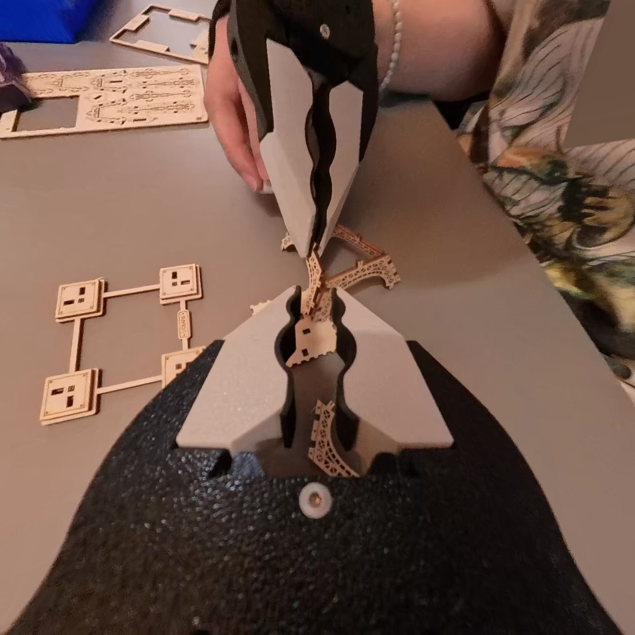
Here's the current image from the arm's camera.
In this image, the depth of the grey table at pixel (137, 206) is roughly 0.201 m.
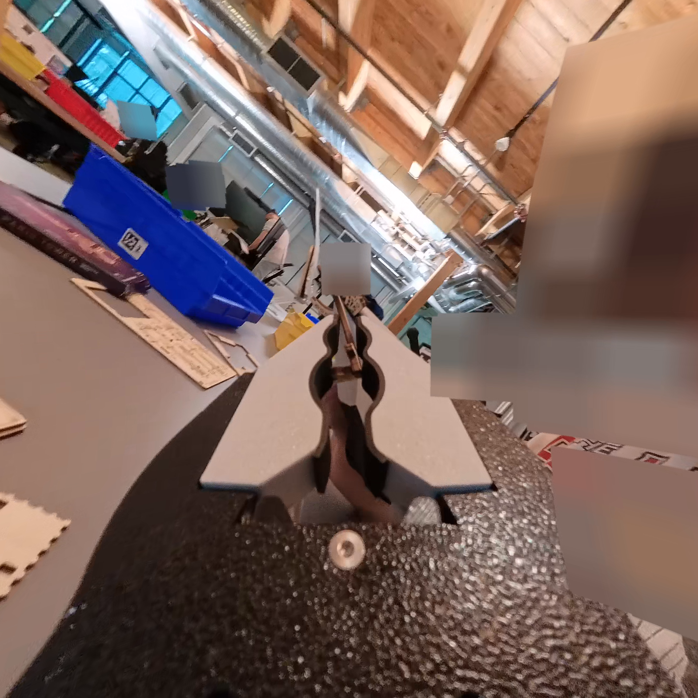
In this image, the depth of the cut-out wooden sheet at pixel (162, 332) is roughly 0.331 m.
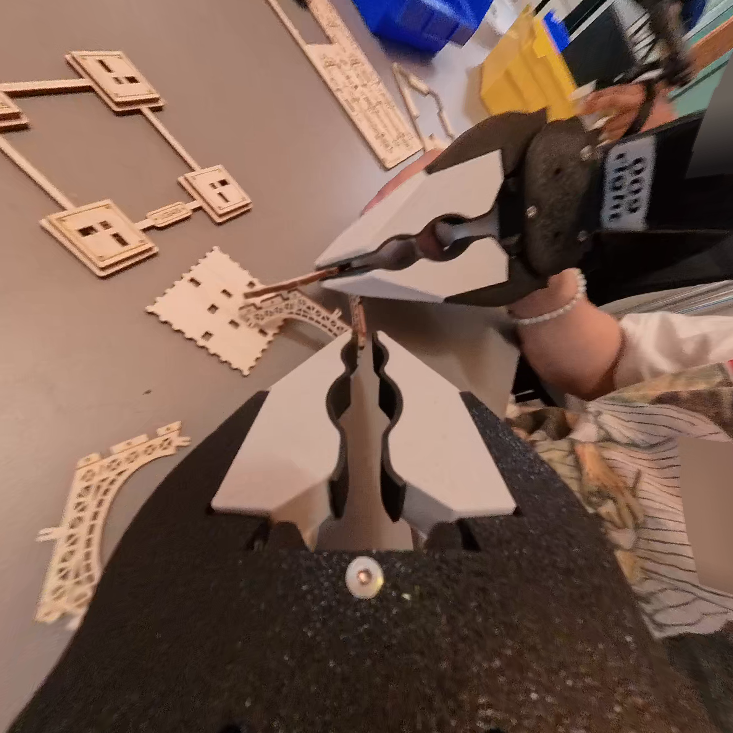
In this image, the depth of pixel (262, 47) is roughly 0.213 m.
